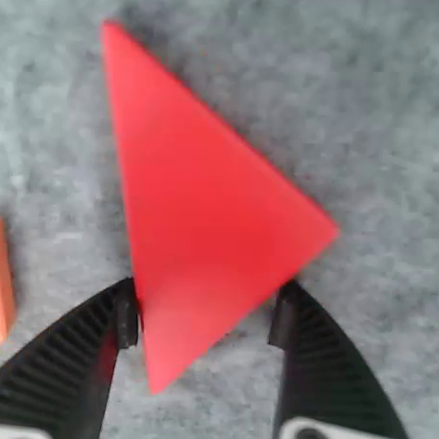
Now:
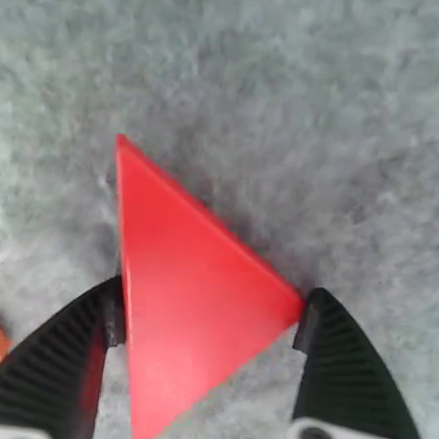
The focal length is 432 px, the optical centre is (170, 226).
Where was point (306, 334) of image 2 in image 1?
on the gripper
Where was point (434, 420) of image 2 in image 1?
out of view
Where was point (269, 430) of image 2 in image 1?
out of view
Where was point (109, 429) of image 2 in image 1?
out of view
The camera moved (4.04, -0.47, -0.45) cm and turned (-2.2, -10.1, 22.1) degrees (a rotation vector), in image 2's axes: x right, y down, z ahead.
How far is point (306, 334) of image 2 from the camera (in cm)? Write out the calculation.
In image 1: it moves with the camera, so can't triangulate
Estimated depth ~ 10.7 cm
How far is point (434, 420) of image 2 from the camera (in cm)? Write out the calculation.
In image 1: out of view, so can't triangulate
Estimated depth ~ 15.1 cm
